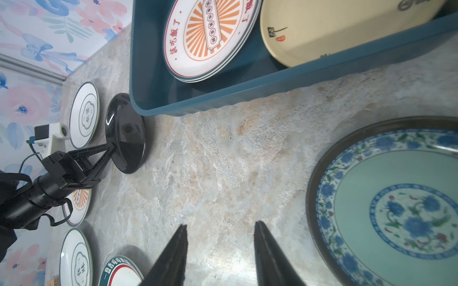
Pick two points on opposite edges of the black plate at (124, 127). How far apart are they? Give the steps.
Actual size ≈ 15.7 cm
Edge pixels: (122, 92), (127, 173)
Apparent size = √((127 − 122)² + (173 − 92)²) = 81 px
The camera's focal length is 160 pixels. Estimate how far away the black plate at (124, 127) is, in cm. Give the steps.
Depth = focal length × actual size / apparent size = 160 × 15.7 / 81 = 31.0 cm
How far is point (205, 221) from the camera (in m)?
0.239
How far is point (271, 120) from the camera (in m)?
0.205
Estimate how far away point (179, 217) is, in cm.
26.4
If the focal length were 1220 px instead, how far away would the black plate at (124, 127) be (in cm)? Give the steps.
Depth = focal length × actual size / apparent size = 1220 × 15.7 / 81 = 236.5 cm
